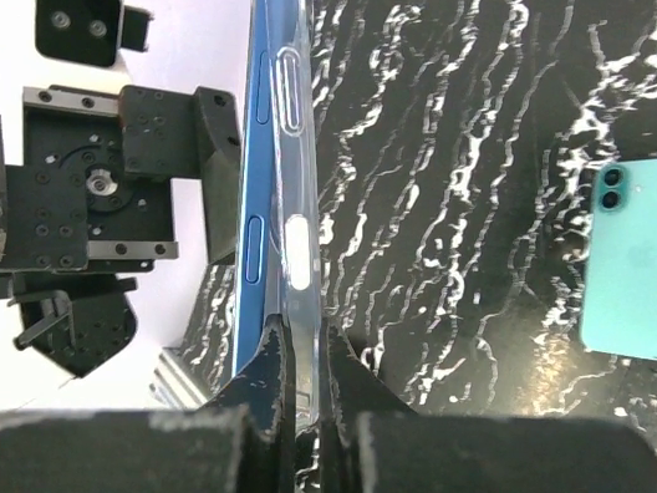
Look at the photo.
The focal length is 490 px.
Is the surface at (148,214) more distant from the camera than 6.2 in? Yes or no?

yes

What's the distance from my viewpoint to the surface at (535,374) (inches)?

15.8 in

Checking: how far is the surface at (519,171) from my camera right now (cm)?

44.6 cm

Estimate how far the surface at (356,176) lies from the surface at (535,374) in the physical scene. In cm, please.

30.1 cm

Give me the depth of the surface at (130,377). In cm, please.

82.8 cm

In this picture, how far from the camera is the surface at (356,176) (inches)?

23.2 in

